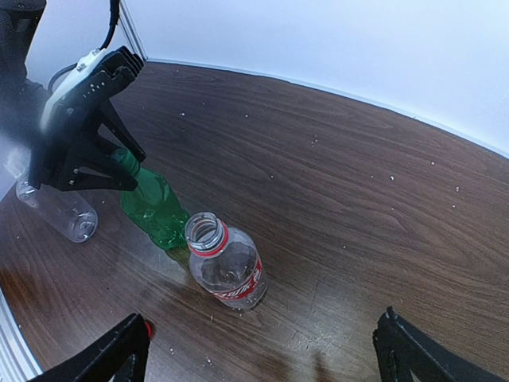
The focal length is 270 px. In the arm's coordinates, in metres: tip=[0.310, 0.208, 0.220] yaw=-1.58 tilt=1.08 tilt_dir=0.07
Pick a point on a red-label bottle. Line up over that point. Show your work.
Red-label bottle: pixel (227, 267)
Going straight down, the gripper lands at: (289, 355)
Gap right in the image ≈ -0.041 m
Gap up in the image ≈ 0.065 m
Image right, in the arm's axes = (cos(yaw), sin(yaw)) = (cos(-1.58), sin(-1.58)) = (-0.009, -1.000)
Image up, in the arm's axes = (-sin(yaw), cos(yaw)) = (1.000, -0.009)
Move = gap right · image right + gap up · image up = -0.041 · (-0.009, -1.000) + 0.065 · (1.000, -0.009) = (0.065, 0.040) m
New position = tip + move = (0.310, 0.208) + (0.065, 0.040) = (0.375, 0.248) m
Distance to move = √(0.065² + 0.040²) = 0.076 m
Lined up already (within 0.02 m)? 0.076 ≥ 0.02, so no
